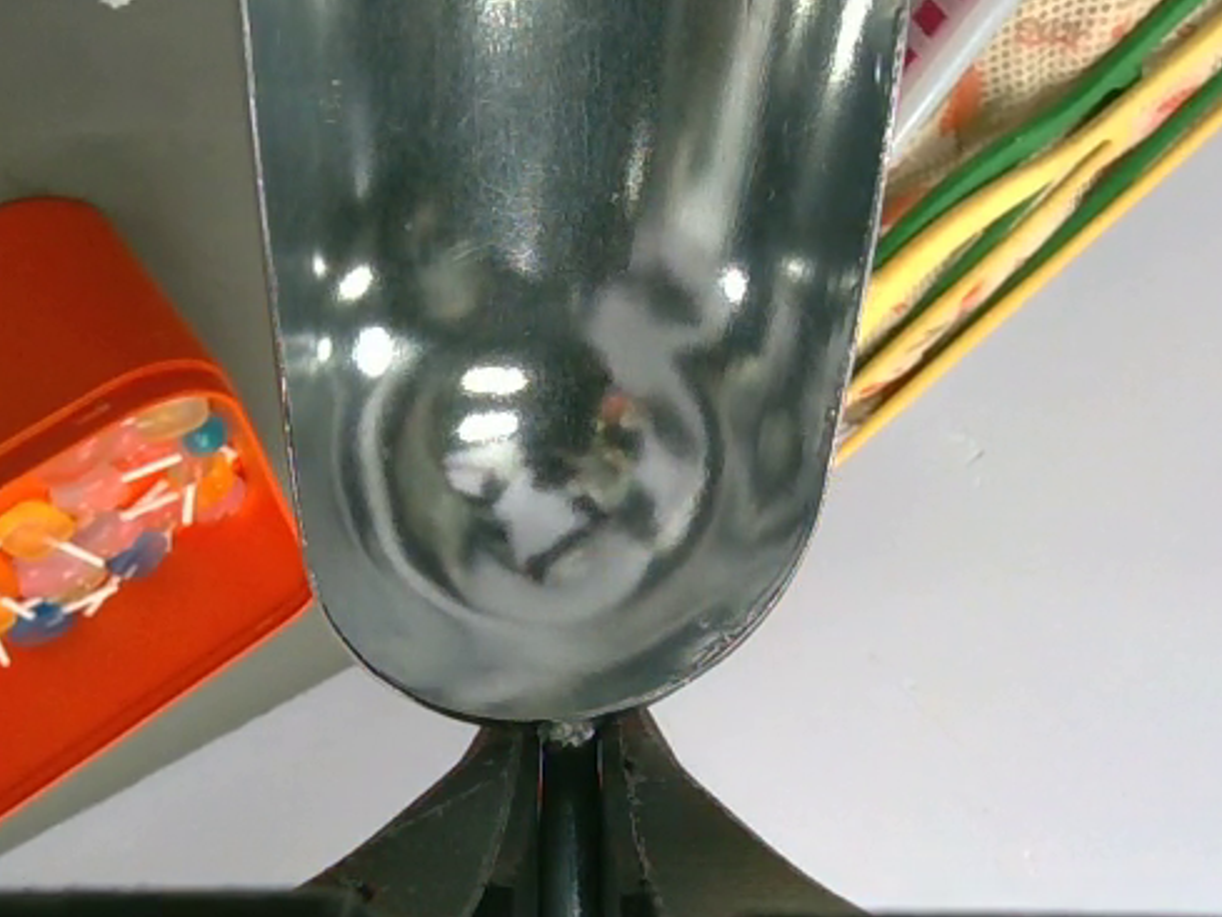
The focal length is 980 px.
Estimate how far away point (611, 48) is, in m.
0.098
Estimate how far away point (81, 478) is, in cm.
30.1
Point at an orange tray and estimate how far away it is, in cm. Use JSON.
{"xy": [16, 333], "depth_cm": 20.6}
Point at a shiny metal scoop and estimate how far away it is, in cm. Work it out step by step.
Position in the image: (571, 188)
Endpoints: (281, 339), (850, 339)
Span in the image = 850 - 281 = 569 px
Real span ≈ 6.1 cm
Depth = focal length × real span / span in the image = 980 × 6.1 / 569 = 10.5 cm
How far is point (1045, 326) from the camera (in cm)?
48.5
